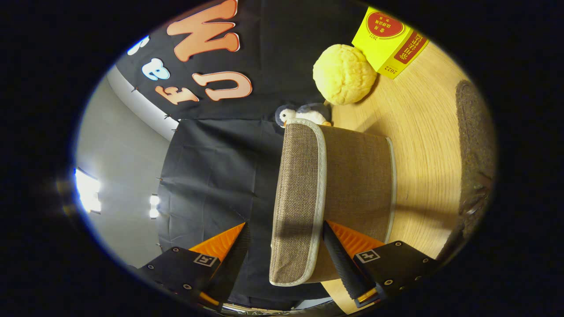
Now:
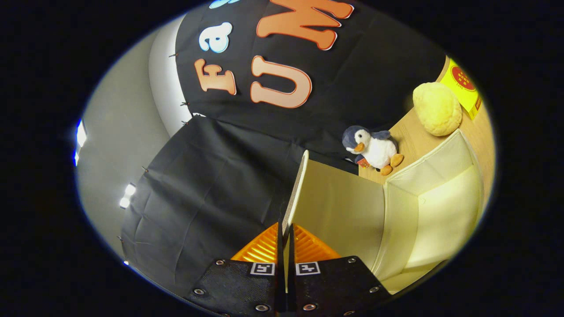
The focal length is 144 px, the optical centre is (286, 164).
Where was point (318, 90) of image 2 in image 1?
[255, 78]
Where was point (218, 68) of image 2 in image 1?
[175, 88]
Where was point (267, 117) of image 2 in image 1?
[232, 107]
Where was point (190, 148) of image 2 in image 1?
[186, 150]
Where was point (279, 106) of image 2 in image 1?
[235, 98]
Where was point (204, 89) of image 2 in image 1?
[175, 103]
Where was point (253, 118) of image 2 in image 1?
[223, 110]
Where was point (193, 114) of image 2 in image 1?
[178, 120]
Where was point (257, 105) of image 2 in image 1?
[220, 101]
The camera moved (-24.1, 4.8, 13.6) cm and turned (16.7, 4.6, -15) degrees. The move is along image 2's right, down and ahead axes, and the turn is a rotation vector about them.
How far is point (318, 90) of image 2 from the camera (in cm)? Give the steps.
In image 1: (255, 78)
Lens distortion: too large to triangulate
Estimated depth ≈ 54.9 cm
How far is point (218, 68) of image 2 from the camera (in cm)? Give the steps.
In image 1: (175, 88)
Lens distortion: too large to triangulate
Estimated depth ≈ 56.1 cm
